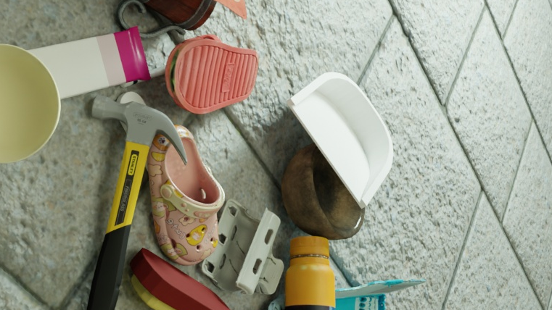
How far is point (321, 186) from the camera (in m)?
1.035
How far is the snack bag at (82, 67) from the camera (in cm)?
79.4
